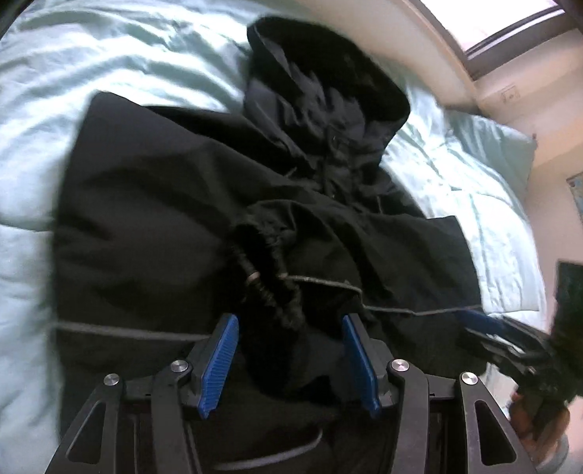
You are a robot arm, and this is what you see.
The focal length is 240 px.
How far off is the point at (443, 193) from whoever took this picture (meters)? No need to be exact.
I'd estimate 0.49 m.
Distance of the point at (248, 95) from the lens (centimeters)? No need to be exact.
Depth: 24 cm.
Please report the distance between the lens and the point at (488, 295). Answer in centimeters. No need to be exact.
Maybe 43 cm.
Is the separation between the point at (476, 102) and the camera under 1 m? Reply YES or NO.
YES
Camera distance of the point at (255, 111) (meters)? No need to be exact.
Looks like 0.23 m.
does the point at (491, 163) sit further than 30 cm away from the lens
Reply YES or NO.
YES
